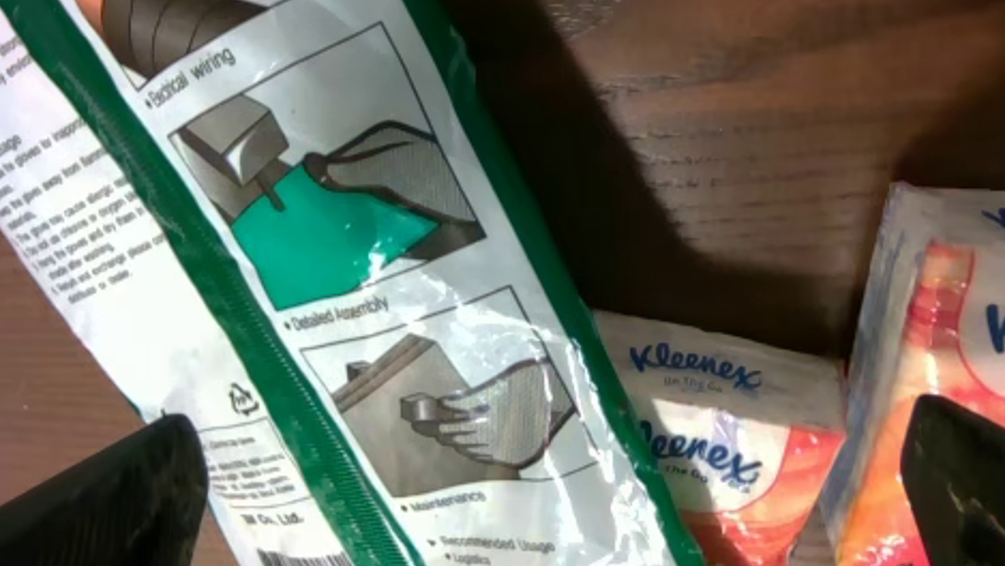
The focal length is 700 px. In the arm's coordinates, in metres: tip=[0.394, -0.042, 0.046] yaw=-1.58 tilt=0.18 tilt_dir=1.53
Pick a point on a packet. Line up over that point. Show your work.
Packet: at (208, 129)
Where the gripper would land: (566, 349)
Gap right in the image ≈ -0.064 m
Gap up in the image ≈ 0.034 m
Image right, in the arm's axes = (cos(yaw), sin(yaw)) = (cos(-1.58), sin(-1.58)) = (-0.009, -1.000)
Image up, in the arm's axes = (-sin(yaw), cos(yaw)) = (1.000, -0.009)
Move = gap right × image right + gap up × image up = -0.064 × (-0.009, -1.000) + 0.034 × (1.000, -0.009) = (0.035, 0.064) m
Target = tip + move = (0.394, -0.042) + (0.035, 0.064) = (0.429, 0.022) m
Length of the move = √(0.035² + 0.064²) = 0.073 m
Already lined up (within 0.02 m)? 0.073 ≥ 0.02, so no
